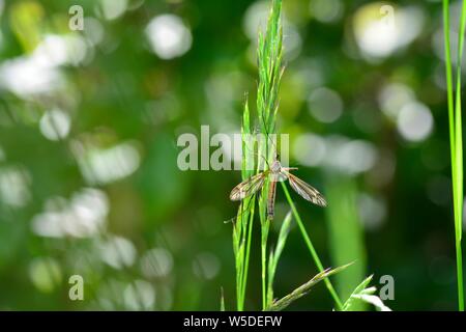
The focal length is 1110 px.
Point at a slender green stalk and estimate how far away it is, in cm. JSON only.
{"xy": [312, 248], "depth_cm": 44.1}
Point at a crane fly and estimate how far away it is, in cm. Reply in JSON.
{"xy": [273, 180], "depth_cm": 43.9}
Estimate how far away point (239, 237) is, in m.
0.42
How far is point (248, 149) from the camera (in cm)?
42.1
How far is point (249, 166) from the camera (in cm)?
42.8
